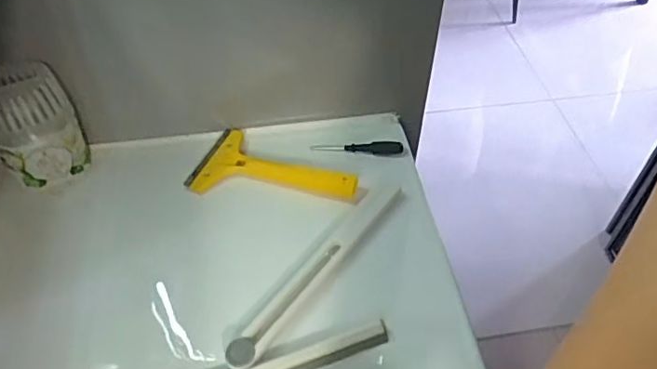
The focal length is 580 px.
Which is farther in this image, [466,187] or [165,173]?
[466,187]

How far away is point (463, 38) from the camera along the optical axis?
2.069 metres

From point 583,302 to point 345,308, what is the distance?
107.7cm

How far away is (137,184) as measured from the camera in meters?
0.702

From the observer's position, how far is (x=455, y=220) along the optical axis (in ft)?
6.455

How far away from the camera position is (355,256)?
2.093ft

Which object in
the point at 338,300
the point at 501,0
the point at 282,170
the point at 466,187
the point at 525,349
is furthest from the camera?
the point at 501,0

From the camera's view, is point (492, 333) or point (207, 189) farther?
point (492, 333)

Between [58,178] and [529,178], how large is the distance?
168.8 centimetres

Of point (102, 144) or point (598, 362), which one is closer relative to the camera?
point (598, 362)

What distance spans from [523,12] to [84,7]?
1.934m

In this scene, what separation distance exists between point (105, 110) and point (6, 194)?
0.146m

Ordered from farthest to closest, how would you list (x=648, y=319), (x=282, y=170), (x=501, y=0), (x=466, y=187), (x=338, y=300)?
(x=501, y=0) → (x=466, y=187) → (x=282, y=170) → (x=338, y=300) → (x=648, y=319)

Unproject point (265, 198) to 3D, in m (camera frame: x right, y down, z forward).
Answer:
(-0.076, 0.017, 0.711)

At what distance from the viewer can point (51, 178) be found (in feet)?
2.233

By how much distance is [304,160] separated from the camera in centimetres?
74.5

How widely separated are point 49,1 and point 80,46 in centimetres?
6.4

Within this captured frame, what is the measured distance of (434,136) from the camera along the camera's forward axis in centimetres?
191.7

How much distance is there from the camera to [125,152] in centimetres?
72.2

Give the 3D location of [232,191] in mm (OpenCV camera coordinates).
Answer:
(-117, 9, 715)

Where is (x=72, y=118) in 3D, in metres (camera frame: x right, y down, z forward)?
(-0.287, -0.074, 0.656)

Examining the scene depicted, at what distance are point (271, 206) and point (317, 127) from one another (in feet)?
0.419

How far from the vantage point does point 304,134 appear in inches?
30.07
